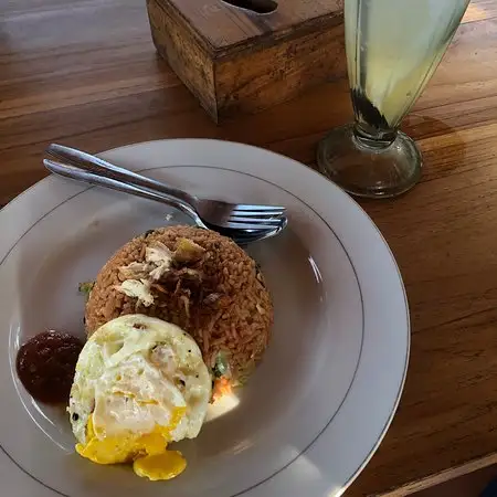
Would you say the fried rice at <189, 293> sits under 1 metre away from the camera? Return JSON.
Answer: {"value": true}
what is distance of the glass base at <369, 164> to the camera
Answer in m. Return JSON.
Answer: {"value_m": 0.766}
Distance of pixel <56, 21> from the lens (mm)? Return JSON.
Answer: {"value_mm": 903}
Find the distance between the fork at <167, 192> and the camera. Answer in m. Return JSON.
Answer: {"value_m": 0.712}
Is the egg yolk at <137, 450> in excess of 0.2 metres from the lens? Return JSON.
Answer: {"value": true}
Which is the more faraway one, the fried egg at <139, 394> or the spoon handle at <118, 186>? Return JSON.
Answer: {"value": "spoon handle"}
